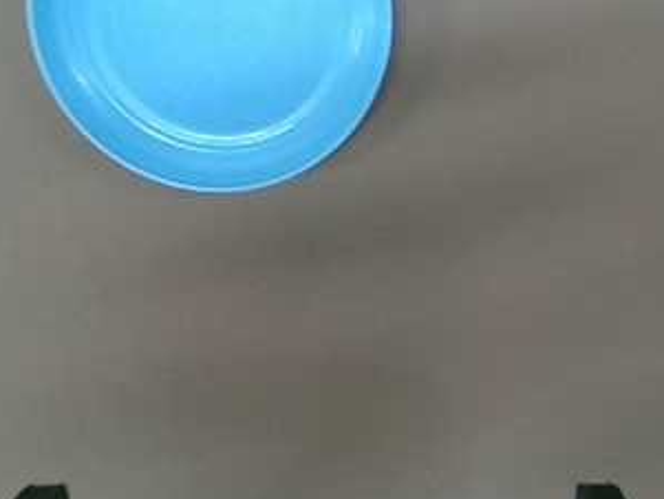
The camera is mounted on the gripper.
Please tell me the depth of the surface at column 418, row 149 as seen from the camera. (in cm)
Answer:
51.1 centimeters.
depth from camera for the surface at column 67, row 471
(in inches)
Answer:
23.8 inches.
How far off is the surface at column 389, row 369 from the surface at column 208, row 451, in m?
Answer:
0.136 meters.
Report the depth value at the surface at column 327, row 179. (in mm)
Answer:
519 millimeters.
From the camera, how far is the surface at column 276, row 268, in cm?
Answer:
54.2 centimeters.
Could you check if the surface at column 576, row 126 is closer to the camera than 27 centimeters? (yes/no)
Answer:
No.
